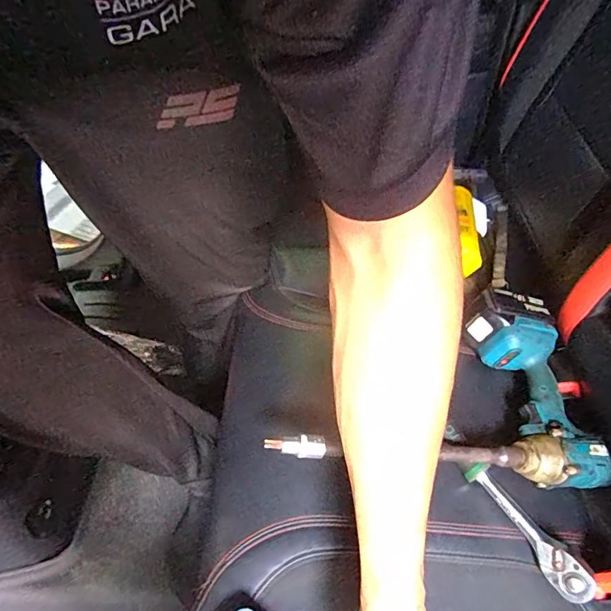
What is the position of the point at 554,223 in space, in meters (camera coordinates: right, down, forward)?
(0.380, -0.121, 0.686)

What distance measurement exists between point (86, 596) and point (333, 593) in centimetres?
40.9

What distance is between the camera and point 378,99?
19.9 cm

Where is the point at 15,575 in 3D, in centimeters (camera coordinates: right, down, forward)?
(-36.8, 34.8, 58.2)

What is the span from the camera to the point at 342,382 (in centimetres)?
28.5

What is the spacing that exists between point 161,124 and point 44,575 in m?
0.578

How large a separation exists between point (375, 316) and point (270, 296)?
46.3 centimetres

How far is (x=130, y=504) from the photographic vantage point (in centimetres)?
67.8

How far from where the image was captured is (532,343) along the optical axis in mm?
539

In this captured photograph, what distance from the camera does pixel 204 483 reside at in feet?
1.911

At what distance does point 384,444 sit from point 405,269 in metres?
0.106

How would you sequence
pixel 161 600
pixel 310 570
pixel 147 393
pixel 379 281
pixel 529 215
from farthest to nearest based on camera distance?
pixel 529 215, pixel 161 600, pixel 147 393, pixel 310 570, pixel 379 281

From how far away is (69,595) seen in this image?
1.956 feet

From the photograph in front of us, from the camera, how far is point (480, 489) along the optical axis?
463mm

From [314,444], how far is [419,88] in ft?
0.960

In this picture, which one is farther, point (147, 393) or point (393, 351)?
point (147, 393)

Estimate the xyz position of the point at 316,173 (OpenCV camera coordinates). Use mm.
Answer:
(7, -60, 225)

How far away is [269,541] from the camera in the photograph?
40.2 centimetres

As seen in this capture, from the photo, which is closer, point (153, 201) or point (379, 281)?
point (379, 281)

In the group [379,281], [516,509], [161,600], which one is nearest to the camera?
[379,281]

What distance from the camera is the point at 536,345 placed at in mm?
544

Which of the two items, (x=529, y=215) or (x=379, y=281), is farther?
(x=529, y=215)

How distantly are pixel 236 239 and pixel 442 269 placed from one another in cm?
35.7
